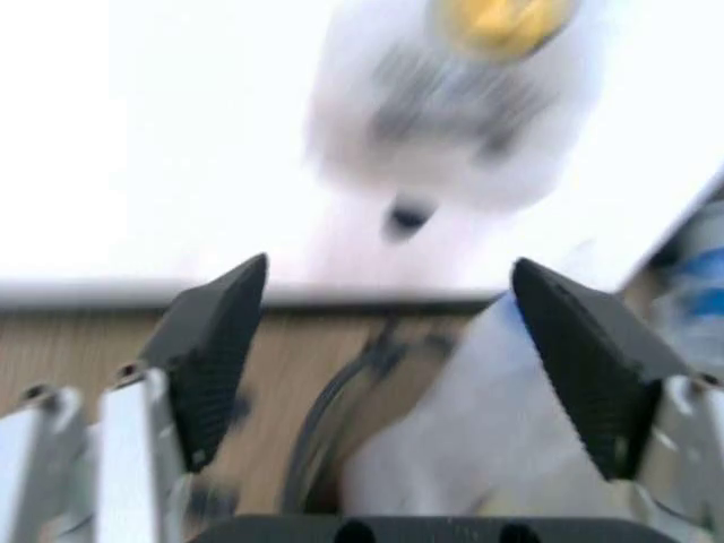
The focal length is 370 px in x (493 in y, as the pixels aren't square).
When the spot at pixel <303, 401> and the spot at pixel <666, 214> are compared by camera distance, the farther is the spot at pixel <666, 214>.
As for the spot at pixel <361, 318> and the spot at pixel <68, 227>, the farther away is the spot at pixel <361, 318>.
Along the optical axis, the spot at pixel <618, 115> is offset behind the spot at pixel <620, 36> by seven centimetres.
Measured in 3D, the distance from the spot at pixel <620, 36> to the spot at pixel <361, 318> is forty-four centimetres.
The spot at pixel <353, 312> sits sixty-one centimetres from the camera.
